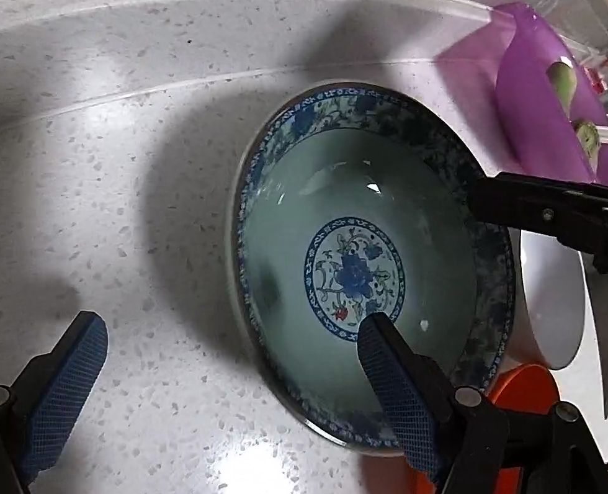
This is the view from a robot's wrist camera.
Quick one: depth of the spot at pixel <92, 423>, in mm?
roughly 108 mm
Quick one: depth of the spot at pixel <180, 25>, in mm?
roughly 112 mm
Quick one: depth of the spot at pixel <371, 360>, in mm?
roughly 108 mm
Quick one: depth of the spot at pixel <319, 20>, in mm?
roughly 145 mm
Quick one: depth of the spot at pixel <62, 269>, in mm?
roughly 114 mm
Quick one: depth of the spot at pixel <371, 457>, in mm?
roughly 158 mm
does the spot at pixel <40, 32> exceed 200 mm in distance from the camera
nope
